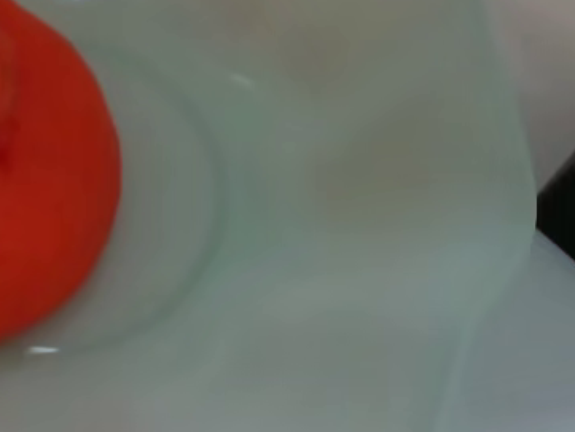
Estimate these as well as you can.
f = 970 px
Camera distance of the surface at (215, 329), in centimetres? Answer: 24.6
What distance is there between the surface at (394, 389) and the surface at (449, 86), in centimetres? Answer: 8.6
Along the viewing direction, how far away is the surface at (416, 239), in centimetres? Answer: 26.1
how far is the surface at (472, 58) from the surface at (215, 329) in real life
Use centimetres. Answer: 10.5
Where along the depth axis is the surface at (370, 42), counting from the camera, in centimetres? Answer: 27.5
